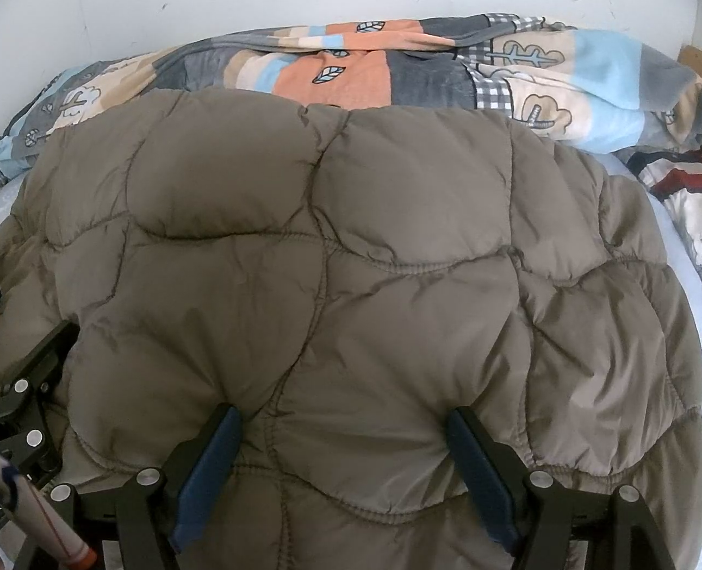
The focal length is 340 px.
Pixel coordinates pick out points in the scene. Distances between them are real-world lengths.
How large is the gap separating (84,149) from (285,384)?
0.180m

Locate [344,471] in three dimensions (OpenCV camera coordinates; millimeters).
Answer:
(-2, 61, 98)

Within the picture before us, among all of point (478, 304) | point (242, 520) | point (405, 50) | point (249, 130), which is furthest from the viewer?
point (405, 50)

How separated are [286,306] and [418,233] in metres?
0.058

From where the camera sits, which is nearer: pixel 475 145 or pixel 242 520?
pixel 242 520

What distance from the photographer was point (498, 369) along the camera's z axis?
11.0 cm

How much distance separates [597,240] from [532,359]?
0.089 metres

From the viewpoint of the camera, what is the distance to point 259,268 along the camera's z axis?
0.409 feet

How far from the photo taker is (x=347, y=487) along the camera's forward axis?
95 mm

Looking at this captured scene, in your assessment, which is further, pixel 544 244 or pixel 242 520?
pixel 544 244

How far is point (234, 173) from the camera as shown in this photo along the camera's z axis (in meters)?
0.135

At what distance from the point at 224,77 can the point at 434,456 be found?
563 mm

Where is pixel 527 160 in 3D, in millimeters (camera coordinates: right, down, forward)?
(87, -64, 142)

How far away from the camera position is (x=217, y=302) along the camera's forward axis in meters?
0.118

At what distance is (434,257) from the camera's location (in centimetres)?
12.7

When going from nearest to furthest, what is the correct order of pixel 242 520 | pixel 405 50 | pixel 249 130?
pixel 242 520 → pixel 249 130 → pixel 405 50

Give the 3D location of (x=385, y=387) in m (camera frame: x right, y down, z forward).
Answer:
(0.012, 0.035, 0.111)

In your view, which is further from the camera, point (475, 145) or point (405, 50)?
point (405, 50)

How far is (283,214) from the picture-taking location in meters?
0.136

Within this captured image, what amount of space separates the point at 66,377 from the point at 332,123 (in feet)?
0.572

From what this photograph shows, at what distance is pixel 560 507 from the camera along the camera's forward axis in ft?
0.174

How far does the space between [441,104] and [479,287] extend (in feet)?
1.249

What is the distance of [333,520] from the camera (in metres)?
0.091
